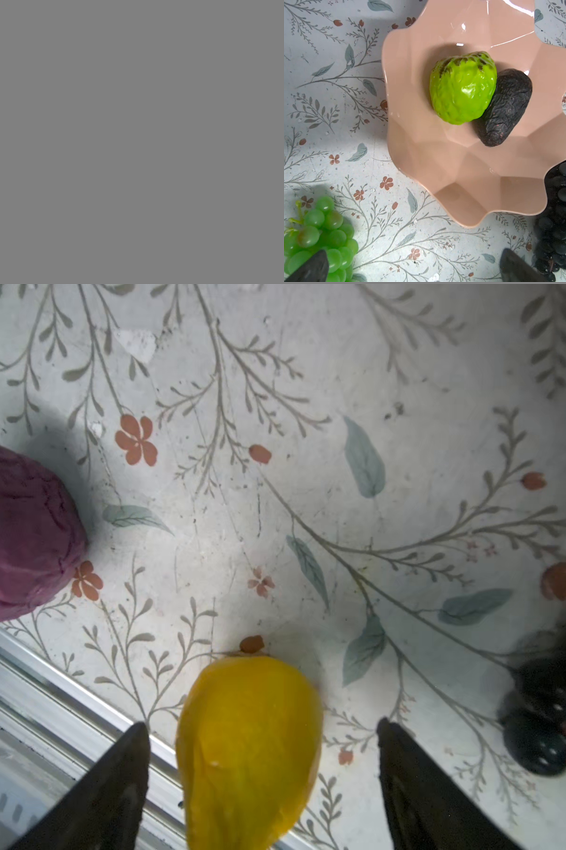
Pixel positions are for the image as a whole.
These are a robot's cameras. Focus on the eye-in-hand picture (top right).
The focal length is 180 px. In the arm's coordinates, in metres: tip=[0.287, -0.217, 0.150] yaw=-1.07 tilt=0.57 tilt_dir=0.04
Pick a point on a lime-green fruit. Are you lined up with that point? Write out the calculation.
Lime-green fruit: pixel (462, 87)
Spot straight below the gripper: (383, 204)
Error right in the image ≈ 0.070 m
Error up in the image ≈ 0.119 m
Image right, in the arm's axes = (cos(yaw), sin(yaw)) = (cos(-1.07), sin(-1.07)) = (0.480, -0.877)
Image up, in the arm's axes = (-sin(yaw), cos(yaw)) = (0.877, 0.480)
Move = error right × image right + error up × image up = 0.070 × (0.480, -0.877) + 0.119 × (0.877, 0.480) = (0.138, -0.004) m
New position = tip + move = (0.287, -0.217) + (0.138, -0.004) = (0.425, -0.221) m
Distance to move = √(0.138² + (-0.004)²) = 0.138 m
Lined up (within 0.02 m)? 0.138 ≥ 0.02, so no
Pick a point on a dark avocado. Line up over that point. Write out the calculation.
Dark avocado: pixel (504, 109)
Spot straight below the gripper: (383, 204)
Error right in the image ≈ 0.136 m
Error up in the image ≈ 0.108 m
Image right, in the arm's axes = (cos(yaw), sin(yaw)) = (cos(-1.07), sin(-1.07)) = (0.480, -0.877)
Image up, in the arm's axes = (-sin(yaw), cos(yaw)) = (0.877, 0.480)
Move = error right × image right + error up × image up = 0.136 × (0.480, -0.877) + 0.108 × (0.877, 0.480) = (0.160, -0.067) m
New position = tip + move = (0.287, -0.217) + (0.160, -0.067) = (0.447, -0.284) m
Distance to move = √(0.160² + (-0.067)²) = 0.173 m
Lined up already (within 0.02 m)? 0.173 ≥ 0.02, so no
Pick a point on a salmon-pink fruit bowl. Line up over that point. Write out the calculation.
Salmon-pink fruit bowl: pixel (461, 174)
Spot straight below the gripper: (383, 204)
Error right in the image ≈ 0.097 m
Error up in the image ≈ 0.035 m
Image right, in the arm's axes = (cos(yaw), sin(yaw)) = (cos(-1.07), sin(-1.07)) = (0.480, -0.877)
Image up, in the arm's axes = (-sin(yaw), cos(yaw)) = (0.877, 0.480)
Move = error right × image right + error up × image up = 0.097 × (0.480, -0.877) + 0.035 × (0.877, 0.480) = (0.077, -0.068) m
New position = tip + move = (0.287, -0.217) + (0.077, -0.068) = (0.364, -0.285) m
Distance to move = √(0.077² + (-0.068)²) = 0.103 m
Lined up already (within 0.02 m)? 0.103 ≥ 0.02, so no
